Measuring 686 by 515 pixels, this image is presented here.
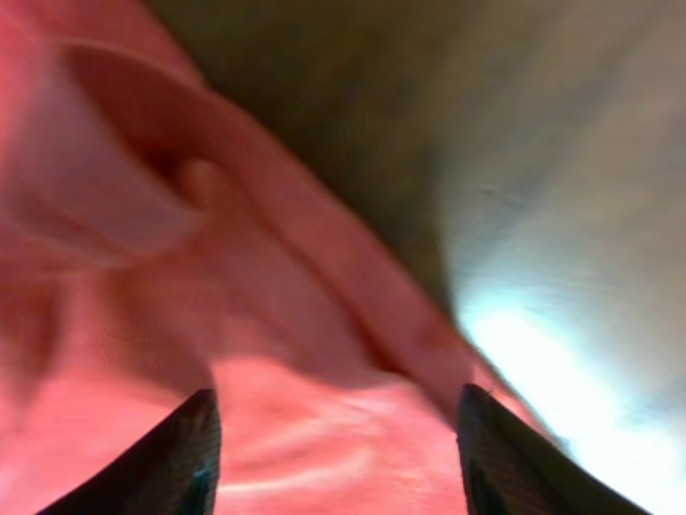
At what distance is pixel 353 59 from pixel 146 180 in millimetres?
40

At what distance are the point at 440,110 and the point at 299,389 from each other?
0.194ft

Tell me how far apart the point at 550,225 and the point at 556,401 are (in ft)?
0.14

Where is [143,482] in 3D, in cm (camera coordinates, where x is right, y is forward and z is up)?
(-2.6, 6.0, -2.9)

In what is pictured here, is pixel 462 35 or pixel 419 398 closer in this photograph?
pixel 462 35

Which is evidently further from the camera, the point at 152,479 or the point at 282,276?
the point at 282,276

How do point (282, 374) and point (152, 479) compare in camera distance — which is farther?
point (282, 374)

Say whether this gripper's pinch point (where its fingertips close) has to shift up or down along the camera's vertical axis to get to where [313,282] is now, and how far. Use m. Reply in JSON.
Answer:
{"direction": "up", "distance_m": 0.030}

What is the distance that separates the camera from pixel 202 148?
0.08 m

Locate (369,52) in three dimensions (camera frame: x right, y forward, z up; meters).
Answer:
(0.004, 0.077, 0.034)

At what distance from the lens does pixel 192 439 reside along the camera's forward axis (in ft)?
0.25

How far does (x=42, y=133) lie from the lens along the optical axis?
0.239 ft

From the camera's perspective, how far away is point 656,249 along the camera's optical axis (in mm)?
89

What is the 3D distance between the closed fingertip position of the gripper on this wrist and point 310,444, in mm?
10

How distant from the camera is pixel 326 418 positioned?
3.83 inches

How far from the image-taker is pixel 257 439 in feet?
0.33

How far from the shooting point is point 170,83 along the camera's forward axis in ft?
0.24

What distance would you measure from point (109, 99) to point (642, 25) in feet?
0.28

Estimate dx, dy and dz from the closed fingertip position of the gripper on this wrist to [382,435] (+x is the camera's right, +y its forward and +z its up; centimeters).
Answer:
(1.0, 0.5, -0.4)

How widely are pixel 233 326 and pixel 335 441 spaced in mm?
35

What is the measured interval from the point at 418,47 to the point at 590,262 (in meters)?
0.05

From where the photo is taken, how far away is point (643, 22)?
75 mm

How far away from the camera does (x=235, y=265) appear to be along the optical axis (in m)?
0.09

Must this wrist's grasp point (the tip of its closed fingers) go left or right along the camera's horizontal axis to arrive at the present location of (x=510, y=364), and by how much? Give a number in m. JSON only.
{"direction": "right", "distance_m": 0.038}

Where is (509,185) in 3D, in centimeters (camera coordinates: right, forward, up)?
(3.0, 8.5, 1.3)
